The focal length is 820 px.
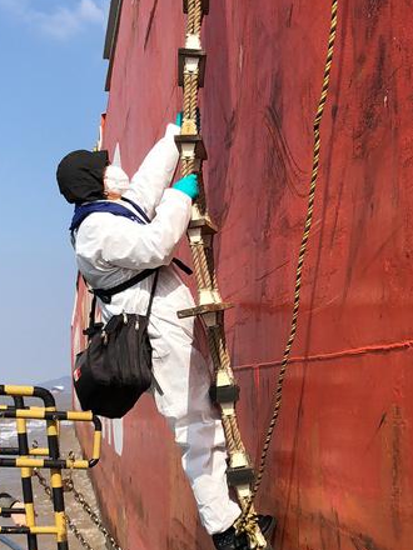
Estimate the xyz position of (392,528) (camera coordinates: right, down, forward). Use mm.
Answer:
(462, 629, 1989)

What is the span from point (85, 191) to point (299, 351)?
988mm

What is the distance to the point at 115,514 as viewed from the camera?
10551 mm

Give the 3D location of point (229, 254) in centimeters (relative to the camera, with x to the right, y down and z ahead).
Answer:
(11, -10, 399)

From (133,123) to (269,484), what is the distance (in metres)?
7.08

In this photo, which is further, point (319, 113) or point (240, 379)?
point (240, 379)

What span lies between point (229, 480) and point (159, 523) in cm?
359

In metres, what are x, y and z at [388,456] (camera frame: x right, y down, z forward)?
(0.46, 0.46, 2.03)

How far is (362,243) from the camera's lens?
227 cm

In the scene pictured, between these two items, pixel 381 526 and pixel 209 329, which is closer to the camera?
pixel 381 526

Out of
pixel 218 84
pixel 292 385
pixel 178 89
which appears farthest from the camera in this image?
pixel 178 89

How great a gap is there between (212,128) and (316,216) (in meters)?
2.02

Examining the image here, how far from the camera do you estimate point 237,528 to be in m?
2.90

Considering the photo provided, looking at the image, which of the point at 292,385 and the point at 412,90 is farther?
the point at 292,385

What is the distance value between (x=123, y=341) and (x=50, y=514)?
1246cm

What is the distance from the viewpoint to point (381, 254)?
7.02 ft

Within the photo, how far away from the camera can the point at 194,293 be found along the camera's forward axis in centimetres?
505

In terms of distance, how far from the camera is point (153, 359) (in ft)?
10.1

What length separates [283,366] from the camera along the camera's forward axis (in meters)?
2.75

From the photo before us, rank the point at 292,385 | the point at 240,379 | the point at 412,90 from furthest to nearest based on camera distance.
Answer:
the point at 240,379
the point at 292,385
the point at 412,90

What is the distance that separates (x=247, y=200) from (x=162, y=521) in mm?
3298

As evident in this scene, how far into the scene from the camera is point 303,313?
276 centimetres

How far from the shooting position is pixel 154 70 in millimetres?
7625
